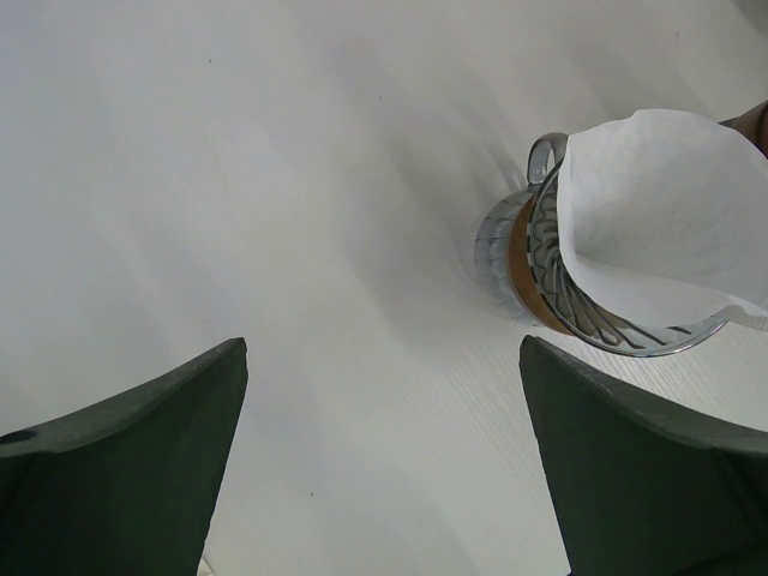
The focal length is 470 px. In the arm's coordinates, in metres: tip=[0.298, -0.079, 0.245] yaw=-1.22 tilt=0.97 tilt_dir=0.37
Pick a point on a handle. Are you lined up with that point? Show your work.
Handle: pixel (540, 162)
Where the gripper would land if lowered straight down: (396, 339)
Offset right in the image ≈ 0.115 m
Offset up in the image ≈ 0.138 m
Image right, in the arm's axes = (cos(yaw), sin(yaw)) = (cos(-1.22), sin(-1.22)) = (0.344, -0.939)
Image up, in the arm's axes = (-sin(yaw), cos(yaw)) = (0.939, 0.344)
Move = offset right × image right + offset up × image up = 0.115 × (0.344, -0.939) + 0.138 × (0.939, 0.344) = (0.169, -0.061) m
New position = tip + move = (0.298, -0.079) + (0.169, -0.061) = (0.467, -0.140) m
Distance to move = √(0.169² + (-0.061)²) = 0.180 m
Lined up (within 0.02 m)? 0.180 ≥ 0.02, so no
